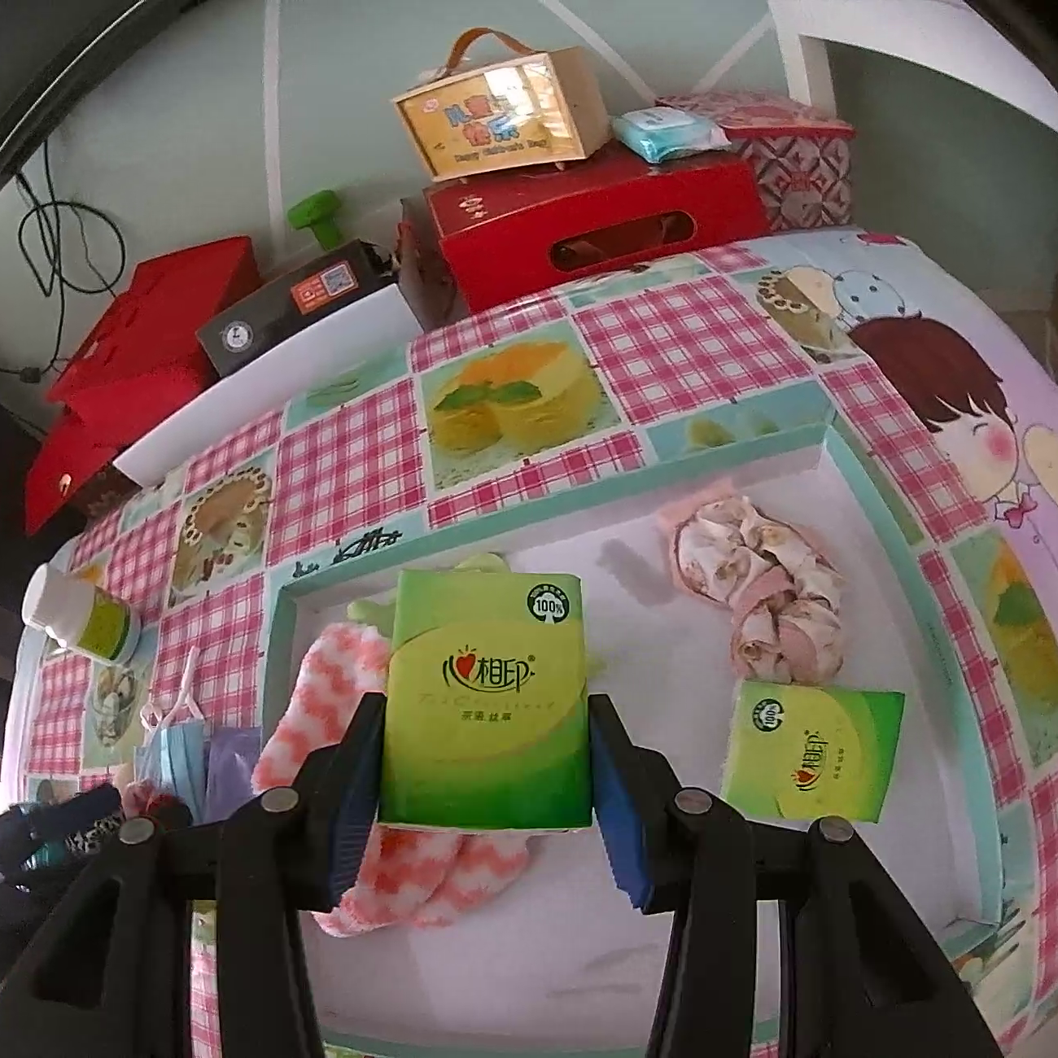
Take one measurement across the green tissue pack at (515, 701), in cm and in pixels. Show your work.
Physical size: about 4.4 cm
Opposite edges: (387, 699), (585, 703)
Apparent size = sqrt((585 - 387)^2 + (703 - 699)^2) = 198 px
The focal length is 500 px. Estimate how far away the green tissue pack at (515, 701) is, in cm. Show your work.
Distance from the camera = focal length * physical size / apparent size = 500 * 4.4 / 198 = 11.1 cm
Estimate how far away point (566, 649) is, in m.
0.11
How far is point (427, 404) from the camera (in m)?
0.33
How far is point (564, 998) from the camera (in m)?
0.14
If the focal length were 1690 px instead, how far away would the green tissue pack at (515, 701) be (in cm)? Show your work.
Distance from the camera = focal length * physical size / apparent size = 1690 * 4.4 / 198 = 37.6 cm
